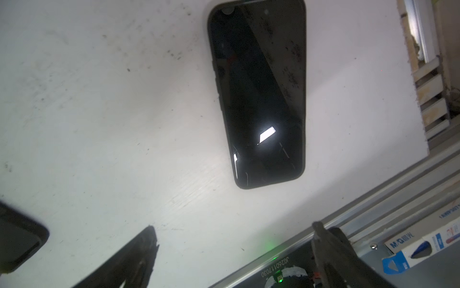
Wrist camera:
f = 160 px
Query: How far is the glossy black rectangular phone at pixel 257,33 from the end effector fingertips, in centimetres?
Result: 13.2
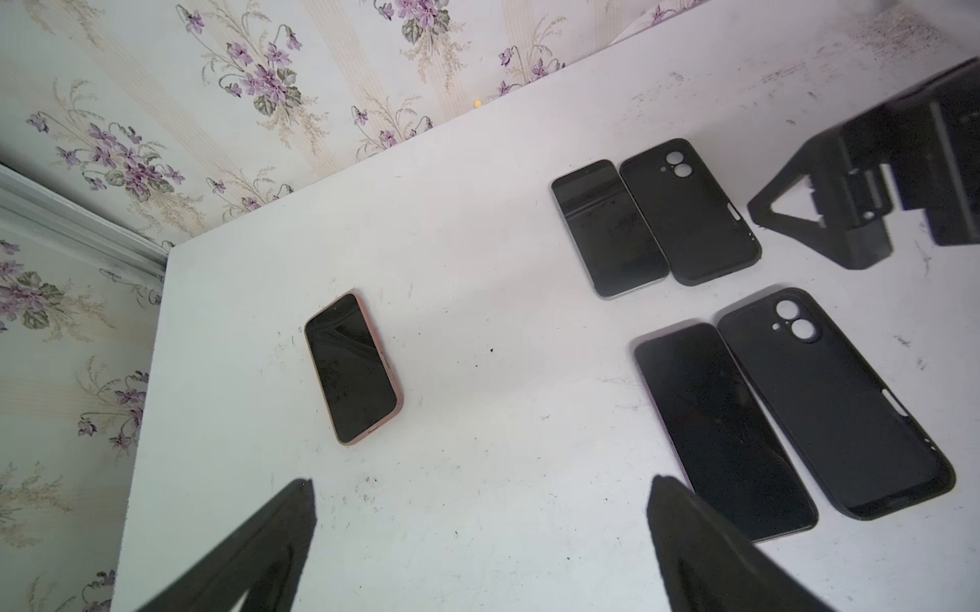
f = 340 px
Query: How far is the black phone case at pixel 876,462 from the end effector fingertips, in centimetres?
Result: 31.3
